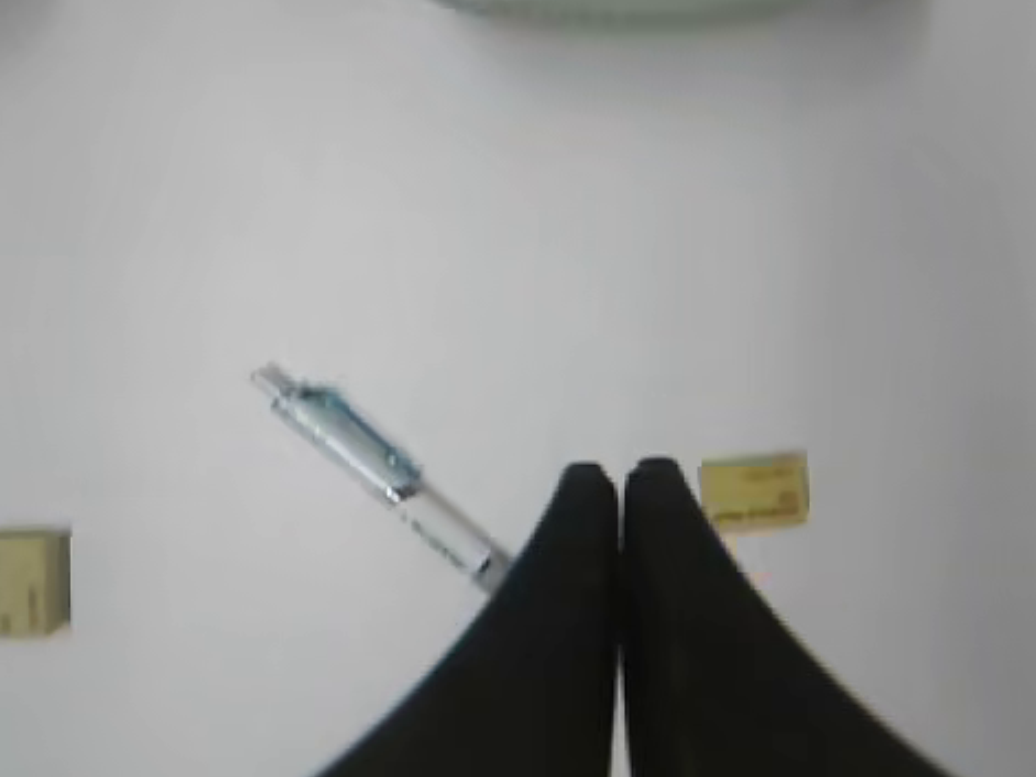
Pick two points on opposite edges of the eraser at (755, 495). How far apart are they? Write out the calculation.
Real span ≈ 2.3 cm
Edge pixels: (751, 456), (759, 531)
Apparent span = √((759 − 751)² + (531 − 456)²) = 75 px
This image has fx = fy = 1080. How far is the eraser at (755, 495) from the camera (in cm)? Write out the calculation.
Distance from the camera = focal length × real span / apparent span = 1080 × 2.3 / 75 = 33.1 cm
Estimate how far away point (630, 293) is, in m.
0.342
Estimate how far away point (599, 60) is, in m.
0.335
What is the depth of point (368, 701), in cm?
34.6
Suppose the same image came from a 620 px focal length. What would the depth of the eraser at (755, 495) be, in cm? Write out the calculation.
Distance from the camera = focal length × real span / apparent span = 620 × 2.3 / 75 = 19.0 cm
